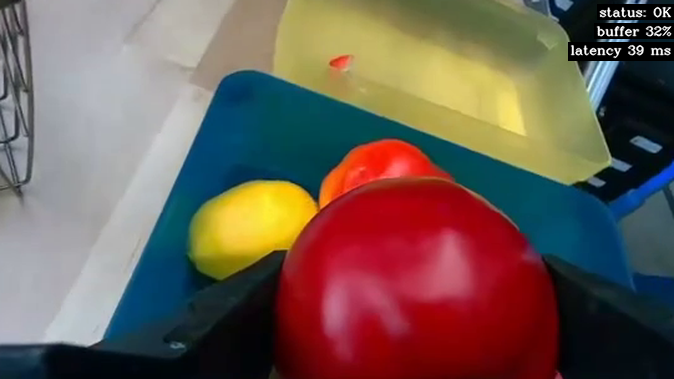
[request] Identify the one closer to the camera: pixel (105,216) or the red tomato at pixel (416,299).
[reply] the red tomato at pixel (416,299)
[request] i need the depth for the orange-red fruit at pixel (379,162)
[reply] 19.9 centimeters
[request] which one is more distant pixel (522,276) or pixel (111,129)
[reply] pixel (111,129)
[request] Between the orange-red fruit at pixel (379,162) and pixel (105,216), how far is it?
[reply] 14.1 centimeters
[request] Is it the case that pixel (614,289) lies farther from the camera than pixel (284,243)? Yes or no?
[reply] no
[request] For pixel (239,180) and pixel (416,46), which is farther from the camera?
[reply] pixel (416,46)
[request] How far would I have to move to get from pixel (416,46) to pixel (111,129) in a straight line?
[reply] 27.5 centimeters
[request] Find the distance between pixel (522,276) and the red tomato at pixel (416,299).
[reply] 2.4 centimeters
